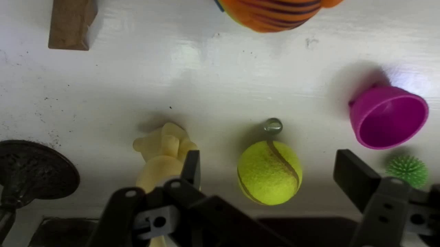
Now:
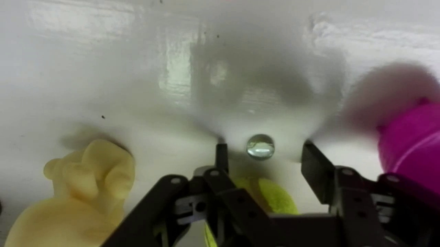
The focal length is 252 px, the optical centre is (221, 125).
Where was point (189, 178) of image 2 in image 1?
[224, 147]
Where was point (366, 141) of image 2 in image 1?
[342, 113]
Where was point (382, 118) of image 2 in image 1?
[351, 98]
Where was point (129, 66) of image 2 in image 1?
[193, 73]
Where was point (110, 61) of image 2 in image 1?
[181, 71]
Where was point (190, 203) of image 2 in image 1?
on the gripper
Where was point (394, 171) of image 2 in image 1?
[358, 128]
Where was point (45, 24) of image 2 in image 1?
[144, 50]
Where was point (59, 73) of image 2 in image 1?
[146, 80]
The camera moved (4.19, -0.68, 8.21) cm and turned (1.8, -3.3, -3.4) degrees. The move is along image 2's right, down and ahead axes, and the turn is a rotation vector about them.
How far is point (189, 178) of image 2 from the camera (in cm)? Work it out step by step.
Same point in image 1: (224, 147)
Lens distortion: small
Without the rotation = (224, 147) rotated by (-1.8, 3.3, 3.4) degrees = (237, 156)
Disparity in x = 237 − 189 = 48 px
Pixels from centre = 237 − 221 = 16 px
Depth = (focal length × move right − pixels from centre × move ahead) / disparity = (252 × 4.19 − 16 × 8.21) / 48 = (1055.88 − 131.36) / 48 = 924.52 / 48 = 19.3 cm
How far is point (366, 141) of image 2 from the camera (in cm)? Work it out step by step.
Same point in image 1: (342, 113)
Lens distortion: small
Without the rotation = (342, 113) rotated by (-1.8, 3.3, 3.4) degrees = (361, 129)
Disparity in y = 129 − 141 = -12 px
Pixels from centre = 129 − 125 = 4 px
Depth = (focal length × move down − pixels from centre × move ahead) / disparity = (252 × (-0.68) − 4 × 8.21) / (-12) = (-171.36 − 32.84) / (-12) = -204.2 / (-12) = 17.0 cm
